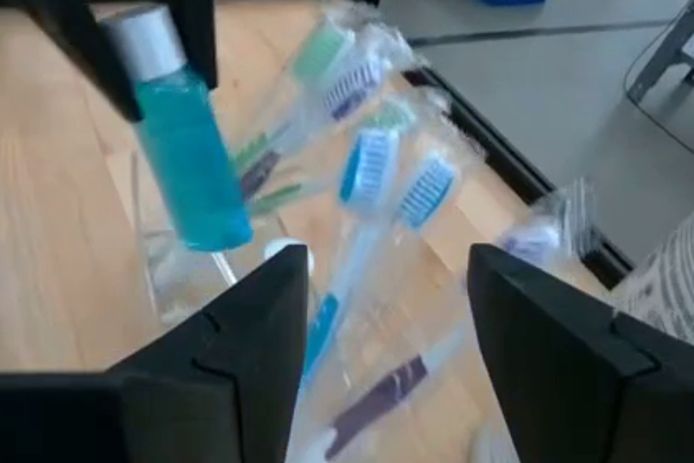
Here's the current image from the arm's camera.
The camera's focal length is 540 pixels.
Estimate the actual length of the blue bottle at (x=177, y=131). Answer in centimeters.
around 8.9cm
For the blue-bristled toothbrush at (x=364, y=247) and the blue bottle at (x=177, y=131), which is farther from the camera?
the blue-bristled toothbrush
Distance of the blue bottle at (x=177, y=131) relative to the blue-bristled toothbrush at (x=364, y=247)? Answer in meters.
around 0.085m
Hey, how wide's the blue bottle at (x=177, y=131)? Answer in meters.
around 0.026m
